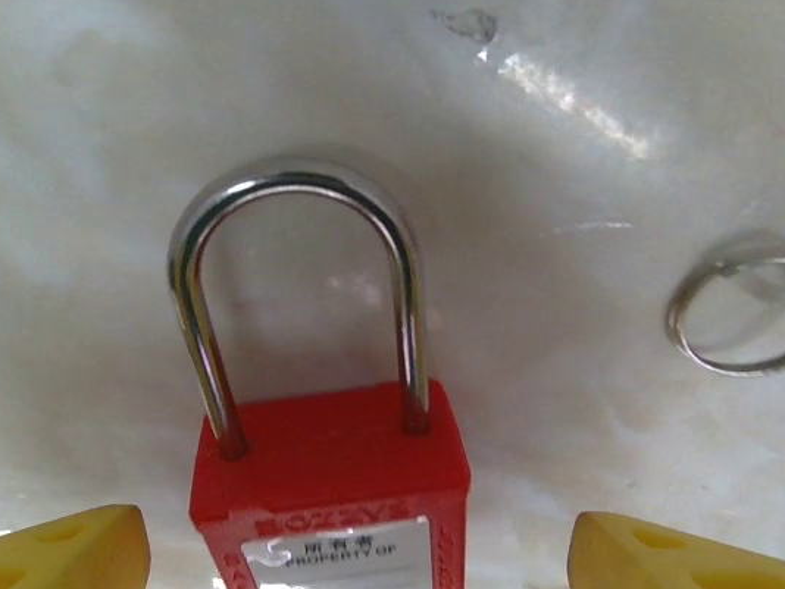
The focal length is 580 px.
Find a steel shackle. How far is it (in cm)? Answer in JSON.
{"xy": [299, 278], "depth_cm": 8.1}
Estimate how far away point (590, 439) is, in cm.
10.6
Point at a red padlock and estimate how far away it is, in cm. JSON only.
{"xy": [330, 542], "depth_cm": 8.4}
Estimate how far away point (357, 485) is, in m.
0.08
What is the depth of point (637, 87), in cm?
6.9
